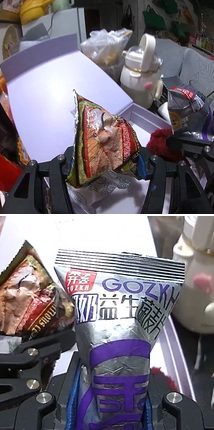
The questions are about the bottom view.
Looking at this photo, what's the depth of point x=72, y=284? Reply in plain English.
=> Around 8.8cm.
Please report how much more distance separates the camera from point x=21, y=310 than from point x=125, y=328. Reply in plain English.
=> Just about 6.3cm.
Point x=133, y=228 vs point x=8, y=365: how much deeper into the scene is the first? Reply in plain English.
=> Something like 13.8cm.
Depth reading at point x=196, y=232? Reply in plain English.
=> It's roughly 16.2cm from the lens.
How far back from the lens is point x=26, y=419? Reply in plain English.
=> Somewhere near 6.6cm.
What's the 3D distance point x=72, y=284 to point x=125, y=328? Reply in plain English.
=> Looks like 3.0cm.
